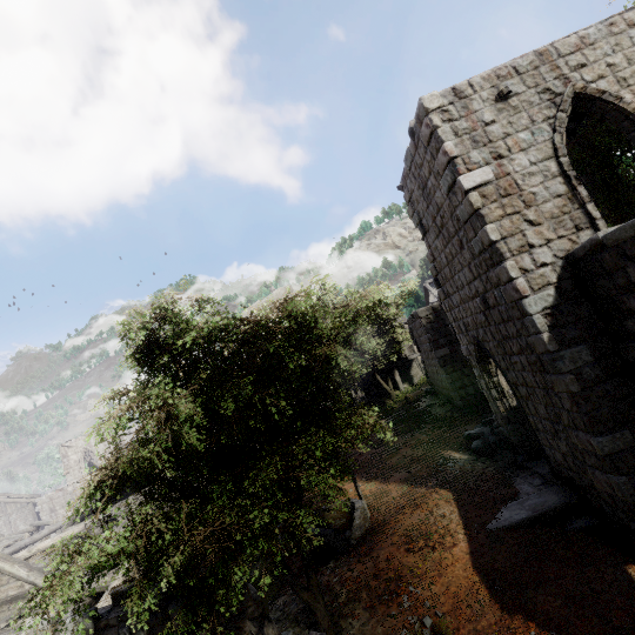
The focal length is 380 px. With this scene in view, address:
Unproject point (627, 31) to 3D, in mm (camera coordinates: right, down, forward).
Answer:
(6838, -6341, 8163)

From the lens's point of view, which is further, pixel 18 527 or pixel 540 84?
pixel 18 527

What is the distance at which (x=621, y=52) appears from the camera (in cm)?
813

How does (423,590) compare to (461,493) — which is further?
(461,493)

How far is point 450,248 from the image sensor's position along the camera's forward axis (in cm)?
1051

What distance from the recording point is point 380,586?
8.74m

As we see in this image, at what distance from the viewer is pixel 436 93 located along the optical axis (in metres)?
8.41

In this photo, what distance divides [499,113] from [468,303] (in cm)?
498

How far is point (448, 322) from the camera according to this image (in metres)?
18.3

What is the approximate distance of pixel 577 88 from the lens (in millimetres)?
8076

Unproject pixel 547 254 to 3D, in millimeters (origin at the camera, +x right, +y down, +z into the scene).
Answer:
(4741, -1318, 7804)

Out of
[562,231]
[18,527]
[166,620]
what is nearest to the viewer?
[166,620]

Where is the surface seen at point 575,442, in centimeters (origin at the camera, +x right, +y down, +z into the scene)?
(551, 265, 826)

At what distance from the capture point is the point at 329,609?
28.3 feet

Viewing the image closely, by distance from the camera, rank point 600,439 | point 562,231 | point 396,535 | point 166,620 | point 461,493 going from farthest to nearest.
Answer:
point 461,493, point 396,535, point 562,231, point 600,439, point 166,620

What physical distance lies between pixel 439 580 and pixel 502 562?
139 cm

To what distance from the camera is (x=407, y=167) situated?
11.0 metres

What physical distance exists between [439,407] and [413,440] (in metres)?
3.83

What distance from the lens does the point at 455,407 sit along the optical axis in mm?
18932

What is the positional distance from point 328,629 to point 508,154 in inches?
420

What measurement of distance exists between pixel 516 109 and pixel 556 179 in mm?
1806

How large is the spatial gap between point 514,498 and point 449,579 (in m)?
3.18

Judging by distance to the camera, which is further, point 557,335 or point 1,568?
point 1,568
